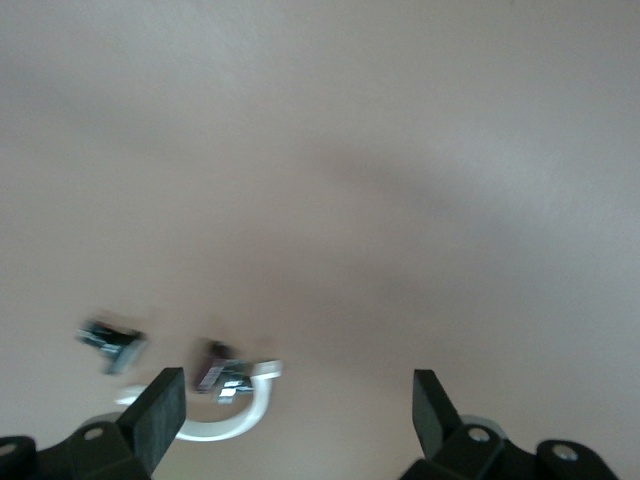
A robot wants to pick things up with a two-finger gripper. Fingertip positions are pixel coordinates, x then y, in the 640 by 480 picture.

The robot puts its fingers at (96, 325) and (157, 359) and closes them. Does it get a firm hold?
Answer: No

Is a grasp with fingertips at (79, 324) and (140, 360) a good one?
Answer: Yes

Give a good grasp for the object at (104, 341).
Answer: [[89, 321], [127, 372]]

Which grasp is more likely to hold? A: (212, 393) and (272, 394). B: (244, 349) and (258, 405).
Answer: A

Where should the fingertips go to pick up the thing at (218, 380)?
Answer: [[192, 358], [234, 401]]

